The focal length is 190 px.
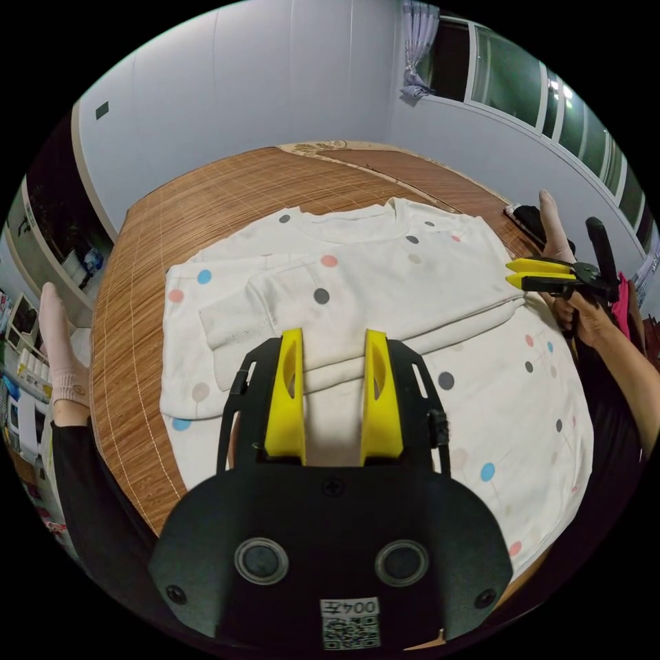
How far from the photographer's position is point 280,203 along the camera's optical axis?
1.343 feet

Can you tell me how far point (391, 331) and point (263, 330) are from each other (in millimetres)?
152

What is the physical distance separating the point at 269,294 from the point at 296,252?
10.7 centimetres

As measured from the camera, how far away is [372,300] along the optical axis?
0.249 m

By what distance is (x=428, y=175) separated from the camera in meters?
0.674

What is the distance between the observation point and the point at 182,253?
314 mm

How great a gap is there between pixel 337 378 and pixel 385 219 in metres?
0.365

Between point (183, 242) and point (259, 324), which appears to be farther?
point (183, 242)

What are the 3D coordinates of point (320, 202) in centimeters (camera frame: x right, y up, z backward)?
(-2.8, 33.1, -41.2)

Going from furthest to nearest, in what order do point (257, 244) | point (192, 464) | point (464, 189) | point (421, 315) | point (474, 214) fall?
point (464, 189)
point (474, 214)
point (257, 244)
point (421, 315)
point (192, 464)

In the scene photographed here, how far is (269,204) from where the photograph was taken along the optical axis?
409 mm

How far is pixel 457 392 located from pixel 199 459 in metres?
0.299

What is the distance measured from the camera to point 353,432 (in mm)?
179

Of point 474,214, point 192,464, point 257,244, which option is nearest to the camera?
point 192,464

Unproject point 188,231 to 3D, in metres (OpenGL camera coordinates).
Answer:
(-0.355, 0.261, -0.360)

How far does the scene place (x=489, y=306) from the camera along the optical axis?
0.795 ft

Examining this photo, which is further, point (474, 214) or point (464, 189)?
point (464, 189)

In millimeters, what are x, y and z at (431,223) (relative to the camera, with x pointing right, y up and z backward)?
(238, 273, -384)

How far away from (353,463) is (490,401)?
19.0cm

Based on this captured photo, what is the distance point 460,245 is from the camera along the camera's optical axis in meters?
0.337

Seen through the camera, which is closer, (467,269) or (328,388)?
(328,388)

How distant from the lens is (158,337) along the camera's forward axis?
22.1cm

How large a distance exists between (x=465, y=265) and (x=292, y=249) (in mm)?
309
